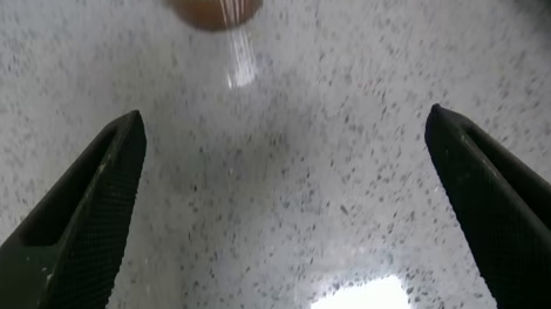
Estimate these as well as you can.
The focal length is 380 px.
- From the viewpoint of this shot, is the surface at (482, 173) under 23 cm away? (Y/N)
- Y
